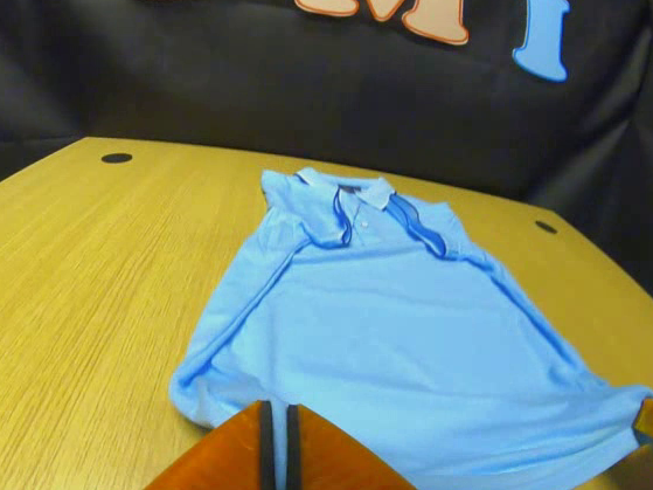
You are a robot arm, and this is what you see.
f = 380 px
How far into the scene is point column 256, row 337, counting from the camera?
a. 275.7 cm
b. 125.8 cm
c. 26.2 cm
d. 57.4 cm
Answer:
c.
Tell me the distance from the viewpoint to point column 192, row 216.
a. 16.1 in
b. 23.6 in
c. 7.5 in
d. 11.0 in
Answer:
a.
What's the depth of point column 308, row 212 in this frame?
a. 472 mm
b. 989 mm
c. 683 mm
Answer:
a.
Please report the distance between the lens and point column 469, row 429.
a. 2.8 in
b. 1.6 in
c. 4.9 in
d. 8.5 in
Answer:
d.
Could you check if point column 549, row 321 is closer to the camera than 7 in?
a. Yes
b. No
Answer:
b.
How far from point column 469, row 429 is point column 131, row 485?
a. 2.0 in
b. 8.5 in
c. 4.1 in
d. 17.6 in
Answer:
b.
